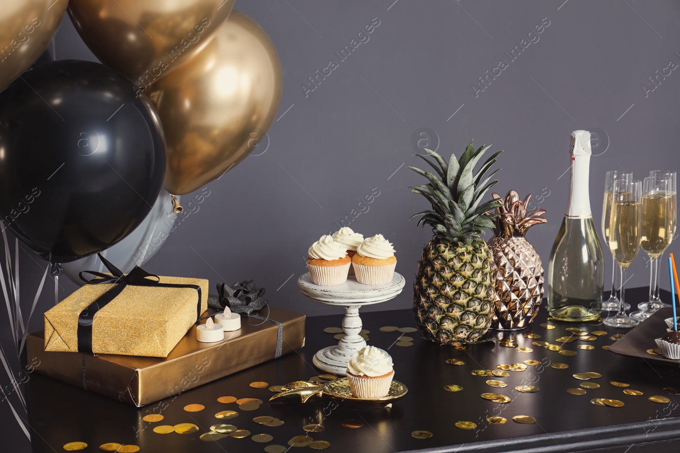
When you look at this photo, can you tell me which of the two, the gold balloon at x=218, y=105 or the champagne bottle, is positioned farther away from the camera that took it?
champagne bottle
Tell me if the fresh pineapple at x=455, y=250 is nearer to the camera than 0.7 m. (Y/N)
N.
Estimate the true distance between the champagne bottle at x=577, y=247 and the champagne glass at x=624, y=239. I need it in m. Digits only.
0.08
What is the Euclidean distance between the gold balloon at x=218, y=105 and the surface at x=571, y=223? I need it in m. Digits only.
0.63
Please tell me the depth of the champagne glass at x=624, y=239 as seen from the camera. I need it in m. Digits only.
1.51
